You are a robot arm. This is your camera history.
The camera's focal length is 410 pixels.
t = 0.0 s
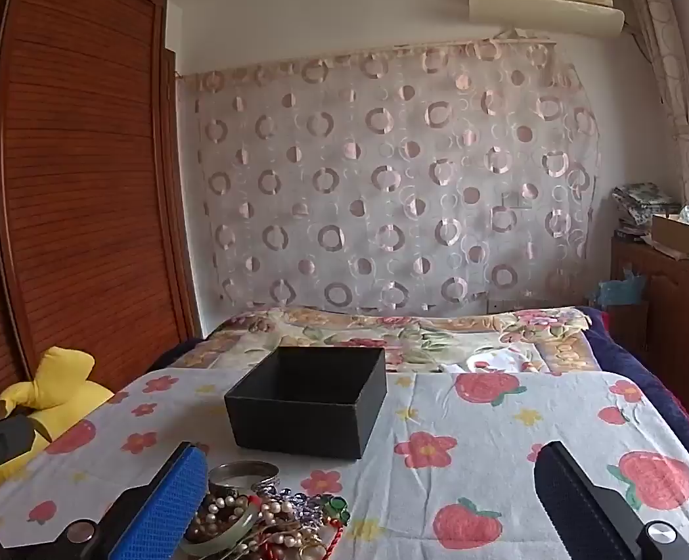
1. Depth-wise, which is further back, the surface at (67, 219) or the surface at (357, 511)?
surface at (67, 219)
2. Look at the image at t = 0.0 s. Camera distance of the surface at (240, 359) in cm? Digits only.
121
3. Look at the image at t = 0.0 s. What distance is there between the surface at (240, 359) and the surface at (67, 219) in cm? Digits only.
68
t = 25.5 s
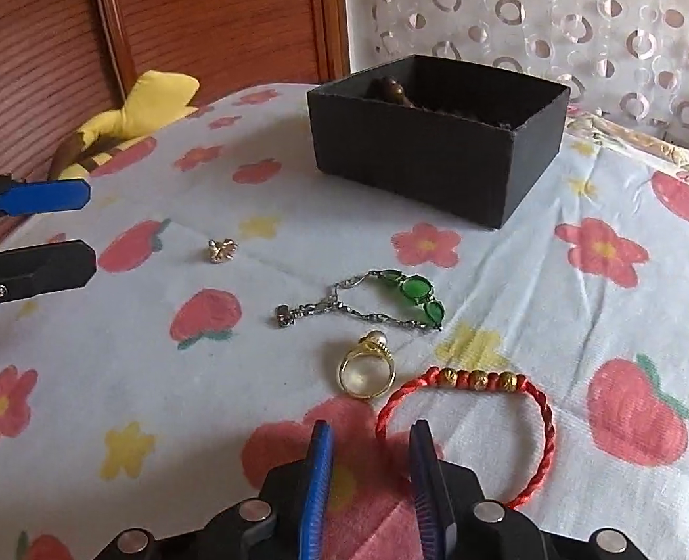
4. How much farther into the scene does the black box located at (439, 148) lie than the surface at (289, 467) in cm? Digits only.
11
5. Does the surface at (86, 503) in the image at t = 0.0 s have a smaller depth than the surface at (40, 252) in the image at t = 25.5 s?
Nope.
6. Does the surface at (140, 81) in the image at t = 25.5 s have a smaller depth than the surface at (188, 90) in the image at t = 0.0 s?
Yep.
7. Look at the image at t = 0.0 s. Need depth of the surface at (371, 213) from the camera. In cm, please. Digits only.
220
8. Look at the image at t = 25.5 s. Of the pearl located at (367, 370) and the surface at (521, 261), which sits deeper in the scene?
surface at (521, 261)
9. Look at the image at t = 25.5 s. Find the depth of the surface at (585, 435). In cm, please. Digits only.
12
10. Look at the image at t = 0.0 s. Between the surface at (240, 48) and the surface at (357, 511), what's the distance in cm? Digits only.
256
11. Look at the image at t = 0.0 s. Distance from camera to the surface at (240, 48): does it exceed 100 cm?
Yep.
